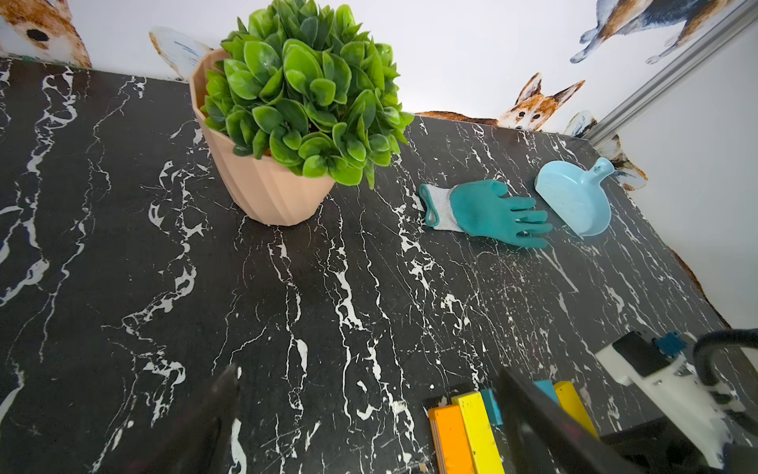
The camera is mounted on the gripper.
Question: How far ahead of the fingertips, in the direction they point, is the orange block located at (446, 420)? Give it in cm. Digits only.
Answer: 8.4

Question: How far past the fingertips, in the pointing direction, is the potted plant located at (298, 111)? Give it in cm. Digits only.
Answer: 11.7

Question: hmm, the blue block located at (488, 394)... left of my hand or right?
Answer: right

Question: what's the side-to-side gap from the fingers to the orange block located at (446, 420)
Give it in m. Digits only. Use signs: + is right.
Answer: +0.070

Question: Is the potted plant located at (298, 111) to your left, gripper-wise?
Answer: yes

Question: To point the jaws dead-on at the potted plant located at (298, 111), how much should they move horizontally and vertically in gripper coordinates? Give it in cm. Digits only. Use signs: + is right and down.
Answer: (-4.5, -7.6)

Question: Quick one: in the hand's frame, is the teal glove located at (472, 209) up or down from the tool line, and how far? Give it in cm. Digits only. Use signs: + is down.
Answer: +5.7

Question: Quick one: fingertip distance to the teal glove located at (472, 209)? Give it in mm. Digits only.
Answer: 328

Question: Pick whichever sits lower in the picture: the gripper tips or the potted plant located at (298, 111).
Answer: the gripper tips

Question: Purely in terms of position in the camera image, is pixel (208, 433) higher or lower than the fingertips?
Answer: lower

